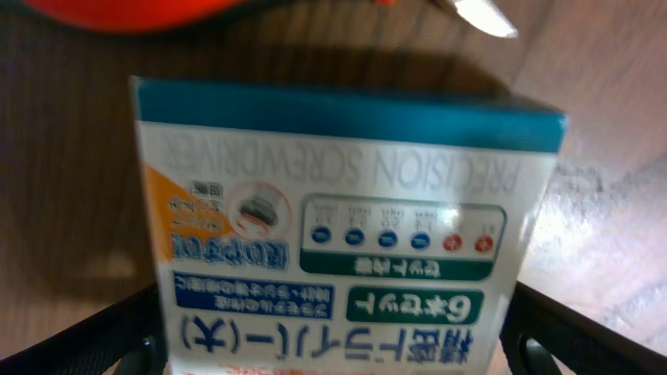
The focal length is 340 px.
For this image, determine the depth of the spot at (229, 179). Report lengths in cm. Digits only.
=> 6.3
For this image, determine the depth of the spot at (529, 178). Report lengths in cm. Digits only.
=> 6.2
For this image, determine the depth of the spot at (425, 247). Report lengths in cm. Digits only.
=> 6.6
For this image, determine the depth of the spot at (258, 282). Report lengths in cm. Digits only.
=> 7.0
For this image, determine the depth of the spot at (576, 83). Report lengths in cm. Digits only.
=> 7.7
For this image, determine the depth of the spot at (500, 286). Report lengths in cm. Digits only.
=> 6.9
